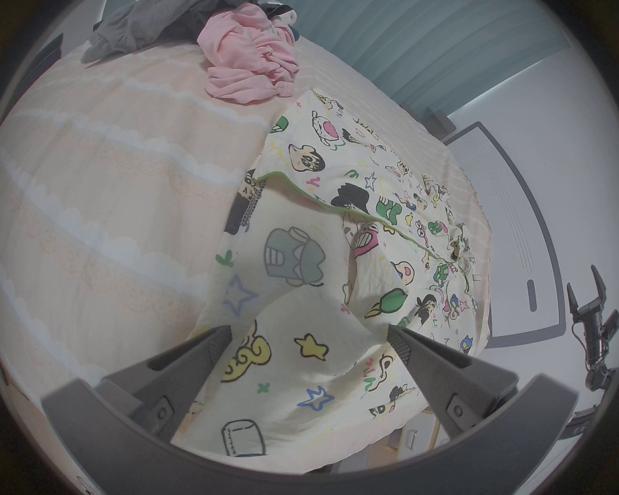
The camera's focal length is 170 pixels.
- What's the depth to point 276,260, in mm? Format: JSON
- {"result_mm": 112}
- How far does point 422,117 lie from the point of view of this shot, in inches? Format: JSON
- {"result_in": 44.1}
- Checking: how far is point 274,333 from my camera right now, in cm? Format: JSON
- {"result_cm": 9.4}
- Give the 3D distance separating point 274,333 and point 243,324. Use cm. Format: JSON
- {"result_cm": 1.9}
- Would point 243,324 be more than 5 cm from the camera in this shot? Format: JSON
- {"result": true}
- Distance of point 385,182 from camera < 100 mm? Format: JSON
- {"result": false}
